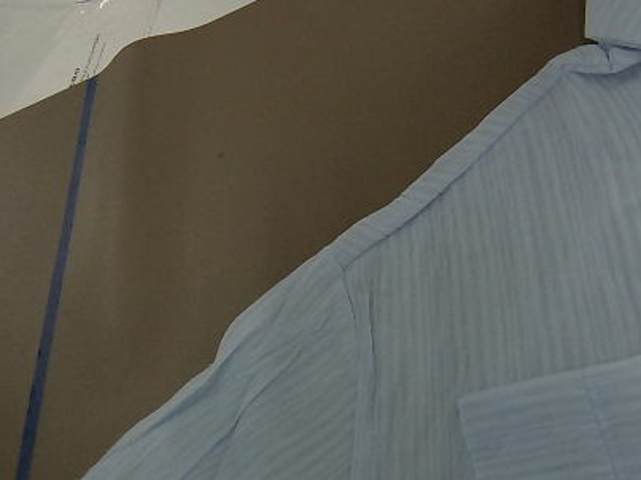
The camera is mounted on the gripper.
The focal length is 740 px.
the spot at (632, 215)/the spot at (233, 285) farther from lens: the spot at (233, 285)
the spot at (611, 399) depth (from camera): 26.6 centimetres
distance from the spot at (287, 245) to the spot at (611, 399): 16.8 centimetres
far object the spot at (485, 147) vs the spot at (334, 5): the spot at (334, 5)
the spot at (287, 245) distance from lens: 37.1 centimetres
the spot at (163, 245) observed depth: 41.6 centimetres
